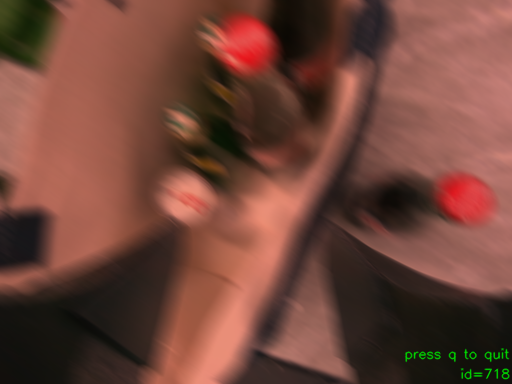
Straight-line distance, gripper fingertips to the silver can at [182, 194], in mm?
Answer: Around 164 mm, I'd say.
